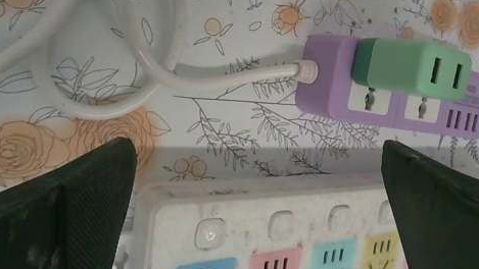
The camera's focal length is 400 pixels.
[request] To get to the green plug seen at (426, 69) in this view, which way must the purple socket strip slide, left or right?
[reply] right
[request] Is the green plug too wide to fit between gripper fingers that open to 1 centimeter? Yes or no?
[reply] yes
